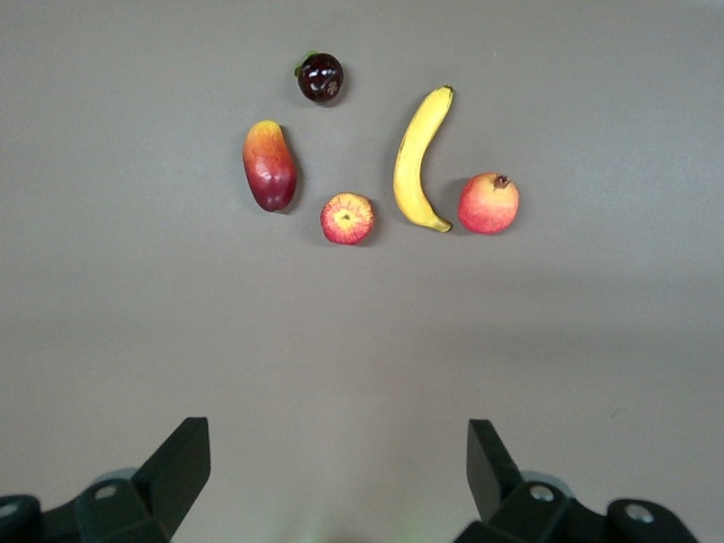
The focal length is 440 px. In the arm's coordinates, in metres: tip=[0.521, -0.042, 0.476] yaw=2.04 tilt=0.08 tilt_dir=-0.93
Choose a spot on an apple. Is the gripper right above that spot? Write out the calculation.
Apple: at (489, 197)
Spot straight below the gripper: (383, 285)
Error right in the picture: about 0.135 m
Error up in the picture: about 0.119 m
Picture right, in the arm's axes = (cos(yaw), sin(yaw)) = (cos(2.04), sin(2.04)) = (-0.452, 0.892)
Picture up, in the arm's axes = (-sin(yaw), cos(yaw)) = (-0.892, -0.452)
Move = error right * picture right + error up * picture up = 0.135 * (-0.452, 0.892) + 0.119 * (-0.892, -0.452) = (-0.167, 0.067) m
New position = tip + move = (0.521, -0.042) + (-0.167, 0.067) = (0.354, 0.025) m
Length of the move = sqrt((-0.167)^2 + 0.067^2) = 0.180 m
Lined up (within 0.02 m)? 0.180 >= 0.02, so no
